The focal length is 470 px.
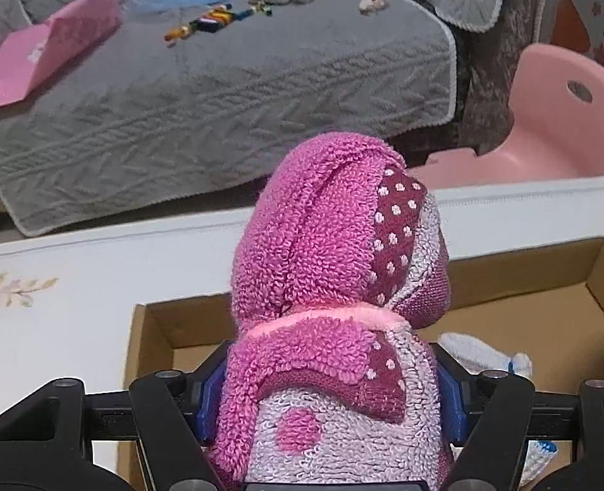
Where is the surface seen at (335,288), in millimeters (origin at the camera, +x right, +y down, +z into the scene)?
(9, 11, 122)

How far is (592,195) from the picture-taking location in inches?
15.06

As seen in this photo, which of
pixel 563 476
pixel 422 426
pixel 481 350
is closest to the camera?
pixel 563 476

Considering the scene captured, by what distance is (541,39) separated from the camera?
110.0cm

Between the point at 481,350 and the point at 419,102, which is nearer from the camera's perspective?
the point at 481,350

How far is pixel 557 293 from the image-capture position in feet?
1.00

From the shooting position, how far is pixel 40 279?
0.36 metres

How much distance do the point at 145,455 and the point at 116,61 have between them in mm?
1038

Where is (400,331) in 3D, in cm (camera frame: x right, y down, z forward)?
(2.5, 2.2, 11.9)

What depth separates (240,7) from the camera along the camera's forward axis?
106.2 centimetres

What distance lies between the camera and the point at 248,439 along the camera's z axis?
101mm

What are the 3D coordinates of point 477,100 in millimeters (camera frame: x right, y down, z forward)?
(402, -337, 1006)

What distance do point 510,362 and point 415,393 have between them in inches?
5.55

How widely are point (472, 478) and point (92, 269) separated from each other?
0.36m

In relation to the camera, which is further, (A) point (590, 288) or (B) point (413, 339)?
(A) point (590, 288)

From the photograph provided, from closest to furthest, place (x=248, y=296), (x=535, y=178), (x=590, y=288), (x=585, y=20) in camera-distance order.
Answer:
(x=248, y=296) → (x=590, y=288) → (x=535, y=178) → (x=585, y=20)

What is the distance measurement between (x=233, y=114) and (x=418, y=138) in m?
0.42

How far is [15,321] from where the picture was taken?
0.33m

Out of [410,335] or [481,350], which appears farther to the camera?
[481,350]

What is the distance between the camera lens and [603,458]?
0.06 m

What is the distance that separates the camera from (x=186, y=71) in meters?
0.90

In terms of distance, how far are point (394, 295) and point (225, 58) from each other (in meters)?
0.89

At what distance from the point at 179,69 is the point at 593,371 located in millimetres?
893
